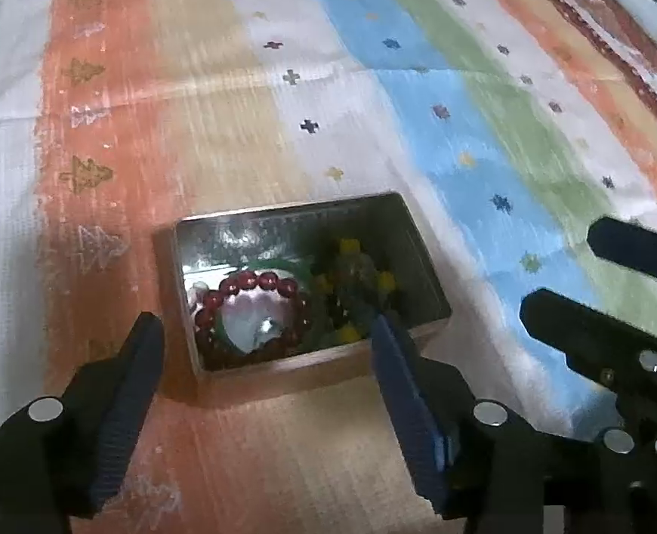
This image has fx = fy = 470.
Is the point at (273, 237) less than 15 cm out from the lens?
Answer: no
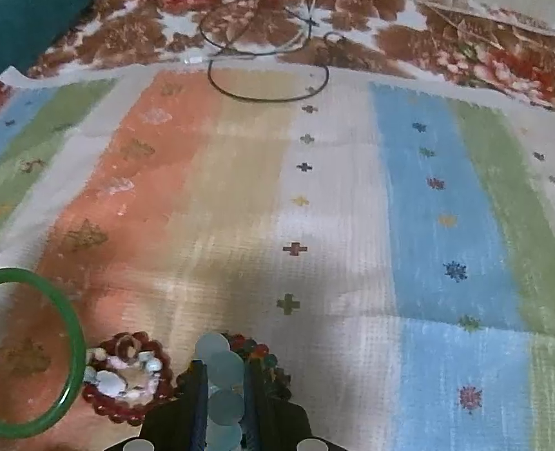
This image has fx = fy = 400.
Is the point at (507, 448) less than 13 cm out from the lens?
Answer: no
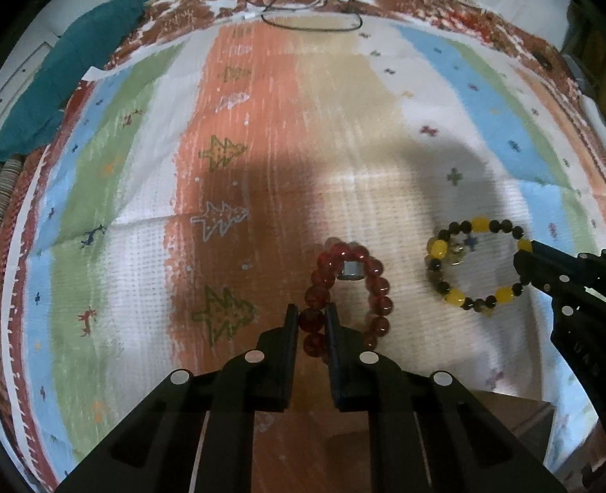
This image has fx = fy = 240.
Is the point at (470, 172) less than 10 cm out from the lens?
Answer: no
